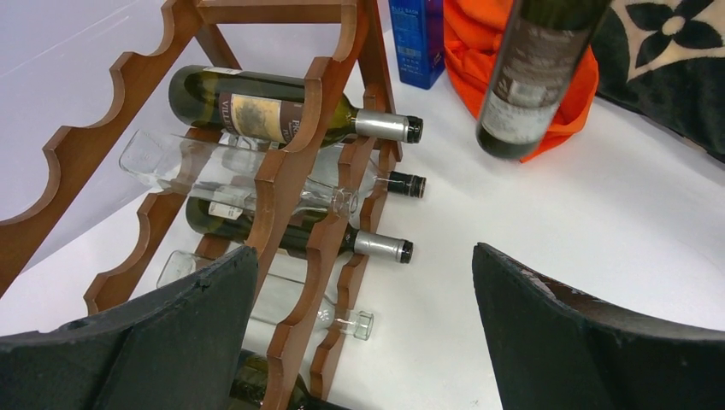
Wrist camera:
Suppose the image is cut down the middle and the two halves trade places. Would the part of the wine rack seen at <76, 149> then sit in the left-hand half? -> no
If the next step is grabbing the dark wine bottle seen at <227, 225>, which way, left or right in the camera image, should the gripper head? -> left
